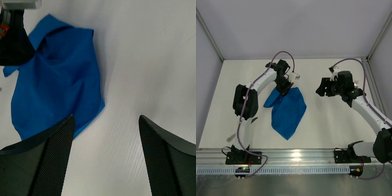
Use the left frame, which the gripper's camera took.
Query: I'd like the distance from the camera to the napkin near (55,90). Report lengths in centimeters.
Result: 34.3 centimeters
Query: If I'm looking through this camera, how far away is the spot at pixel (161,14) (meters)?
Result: 0.278 meters
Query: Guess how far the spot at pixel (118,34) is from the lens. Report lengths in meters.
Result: 0.314 meters
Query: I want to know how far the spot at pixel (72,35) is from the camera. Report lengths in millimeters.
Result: 335 millimeters
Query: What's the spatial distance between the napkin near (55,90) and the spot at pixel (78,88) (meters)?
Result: 0.055 meters
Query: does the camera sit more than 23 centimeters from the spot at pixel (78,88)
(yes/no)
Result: yes
